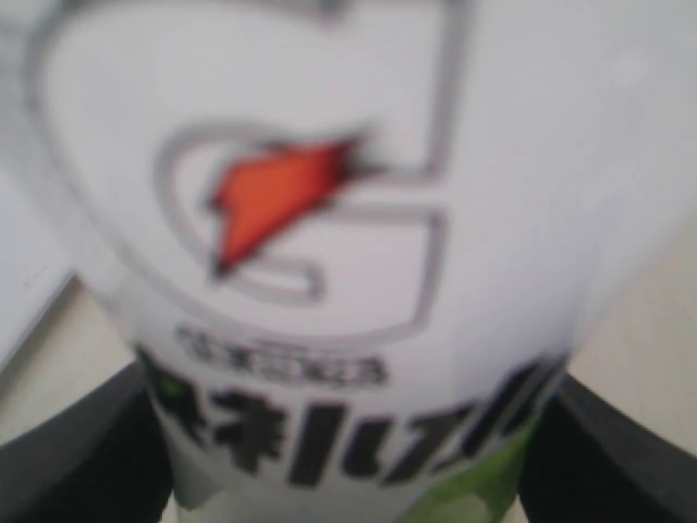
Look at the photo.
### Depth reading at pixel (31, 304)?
Approx. 6.5 inches

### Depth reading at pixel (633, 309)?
Approx. 6.8 inches

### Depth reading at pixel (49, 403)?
Approx. 5.8 inches

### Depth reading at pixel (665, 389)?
Approx. 6.1 inches

